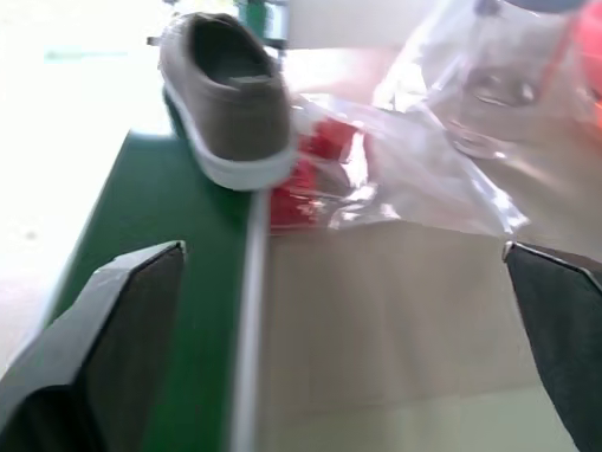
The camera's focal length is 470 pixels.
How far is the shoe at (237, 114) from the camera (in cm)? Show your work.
Physical size ≈ 9.3 cm
Endpoints: (191, 15), (271, 186)
Size in the image = √((271 − 191)² + (186 − 15)²) = 189 px
Depth = focal length × physical size ÷ size in the image = 470 × 9.3 ÷ 189 = 23.1 cm
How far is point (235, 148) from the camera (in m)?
0.231
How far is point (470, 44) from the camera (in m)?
0.332
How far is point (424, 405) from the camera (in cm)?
23.2
